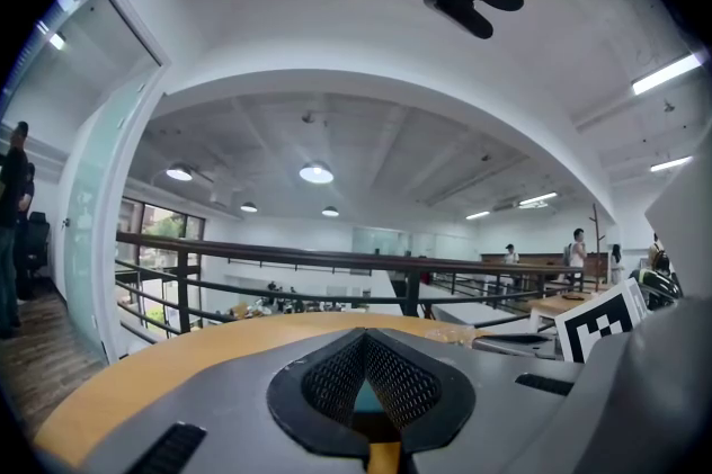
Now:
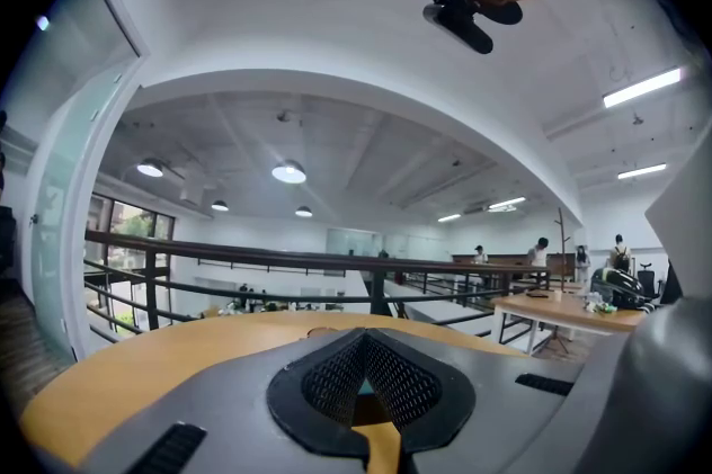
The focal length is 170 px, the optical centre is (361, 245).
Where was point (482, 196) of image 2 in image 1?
[512, 192]
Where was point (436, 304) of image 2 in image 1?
[465, 306]
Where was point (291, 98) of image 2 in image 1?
[314, 99]
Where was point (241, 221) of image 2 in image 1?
[270, 221]
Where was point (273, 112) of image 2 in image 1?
[297, 113]
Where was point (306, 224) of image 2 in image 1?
[333, 223]
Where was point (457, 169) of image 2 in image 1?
[486, 164]
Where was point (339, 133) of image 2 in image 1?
[364, 131]
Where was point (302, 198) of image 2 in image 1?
[329, 198]
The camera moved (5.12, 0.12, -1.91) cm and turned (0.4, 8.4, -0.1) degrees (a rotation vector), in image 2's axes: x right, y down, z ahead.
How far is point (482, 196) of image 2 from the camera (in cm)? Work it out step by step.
In image 1: (512, 192)
Lens distortion: too large to triangulate
Depth by eye ≈ 479.0 cm
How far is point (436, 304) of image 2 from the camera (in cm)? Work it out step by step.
In image 1: (465, 306)
Lens distortion: too large to triangulate
Depth by eye ≈ 365.2 cm
